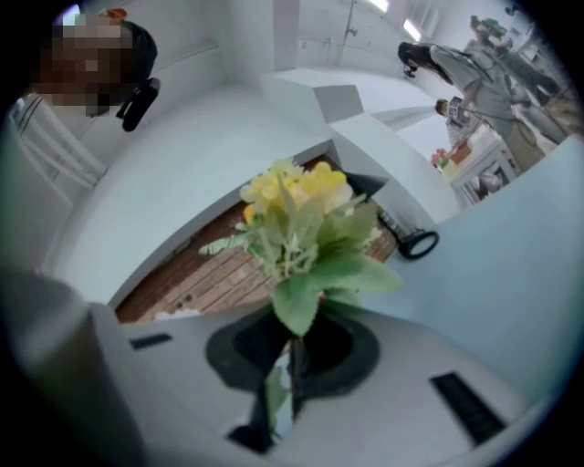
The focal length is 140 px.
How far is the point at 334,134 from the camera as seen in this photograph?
0.645 m

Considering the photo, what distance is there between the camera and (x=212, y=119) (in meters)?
0.762

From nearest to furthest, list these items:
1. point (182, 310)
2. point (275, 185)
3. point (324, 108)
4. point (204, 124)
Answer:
1. point (275, 185)
2. point (182, 310)
3. point (324, 108)
4. point (204, 124)

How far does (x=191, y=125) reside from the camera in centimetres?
75.6

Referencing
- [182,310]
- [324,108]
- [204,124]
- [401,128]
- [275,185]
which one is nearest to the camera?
[275,185]

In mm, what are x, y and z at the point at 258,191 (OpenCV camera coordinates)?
(-35, -37, 128)

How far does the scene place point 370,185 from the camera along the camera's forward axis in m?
0.448

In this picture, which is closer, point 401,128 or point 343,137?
point 343,137

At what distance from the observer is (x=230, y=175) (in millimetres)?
564

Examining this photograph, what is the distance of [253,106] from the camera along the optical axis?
0.813m

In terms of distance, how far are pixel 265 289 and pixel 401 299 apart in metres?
0.484

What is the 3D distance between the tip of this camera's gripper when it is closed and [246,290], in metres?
0.510

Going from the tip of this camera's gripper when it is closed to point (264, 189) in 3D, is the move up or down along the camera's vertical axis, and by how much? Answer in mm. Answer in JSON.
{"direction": "up", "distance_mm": 91}

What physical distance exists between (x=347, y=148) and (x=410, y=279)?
665 mm

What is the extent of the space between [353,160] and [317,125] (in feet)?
0.965

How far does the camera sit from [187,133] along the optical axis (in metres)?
0.714

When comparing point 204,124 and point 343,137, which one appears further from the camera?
point 204,124

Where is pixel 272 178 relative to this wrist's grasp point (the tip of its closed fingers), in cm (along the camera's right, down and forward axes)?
(-1.5, -10.3, 2.3)

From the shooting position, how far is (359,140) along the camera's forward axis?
1.965ft

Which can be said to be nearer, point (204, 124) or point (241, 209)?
point (241, 209)

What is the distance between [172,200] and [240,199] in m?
0.334

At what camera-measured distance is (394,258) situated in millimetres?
523

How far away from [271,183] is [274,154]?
587mm

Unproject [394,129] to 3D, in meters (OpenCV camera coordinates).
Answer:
(1.057, -1.047, 1.068)

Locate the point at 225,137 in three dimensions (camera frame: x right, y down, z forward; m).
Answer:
(-0.407, -0.542, 0.672)

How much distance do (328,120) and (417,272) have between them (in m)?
0.819

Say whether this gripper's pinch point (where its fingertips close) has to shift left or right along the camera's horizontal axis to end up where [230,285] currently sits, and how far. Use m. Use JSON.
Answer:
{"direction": "left", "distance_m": 0.269}
